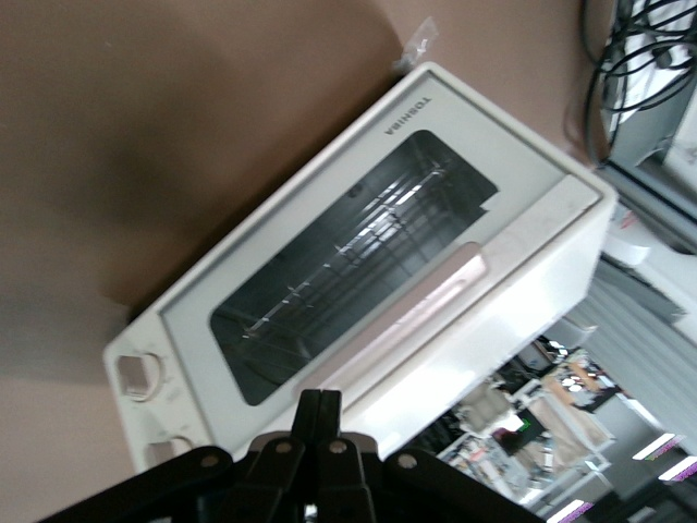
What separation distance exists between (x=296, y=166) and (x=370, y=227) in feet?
0.31

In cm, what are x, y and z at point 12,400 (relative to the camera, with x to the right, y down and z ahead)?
(-30.5, 12.4, 37.2)

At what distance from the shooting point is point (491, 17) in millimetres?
372

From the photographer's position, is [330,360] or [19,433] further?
[19,433]

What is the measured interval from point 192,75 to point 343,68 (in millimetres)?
116

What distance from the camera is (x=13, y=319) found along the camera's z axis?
31.5cm

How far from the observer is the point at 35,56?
0.21 meters

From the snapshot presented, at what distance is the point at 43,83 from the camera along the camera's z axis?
0.728 feet

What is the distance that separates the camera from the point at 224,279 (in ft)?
1.08

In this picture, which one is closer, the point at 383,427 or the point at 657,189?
the point at 383,427

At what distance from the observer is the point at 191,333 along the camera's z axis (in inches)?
12.65

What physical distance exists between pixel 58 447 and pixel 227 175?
0.38 metres

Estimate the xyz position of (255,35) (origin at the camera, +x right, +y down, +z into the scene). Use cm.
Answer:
(-6.3, -14.6, 26.7)

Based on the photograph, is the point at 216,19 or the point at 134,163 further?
the point at 134,163

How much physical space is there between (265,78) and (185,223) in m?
0.13

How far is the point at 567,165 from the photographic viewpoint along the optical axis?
25.1cm

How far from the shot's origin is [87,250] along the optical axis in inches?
12.14

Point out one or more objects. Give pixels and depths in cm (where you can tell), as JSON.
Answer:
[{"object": "silver bar handle", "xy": [436, 295], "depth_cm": 23.1}, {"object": "door", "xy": [349, 278]}]
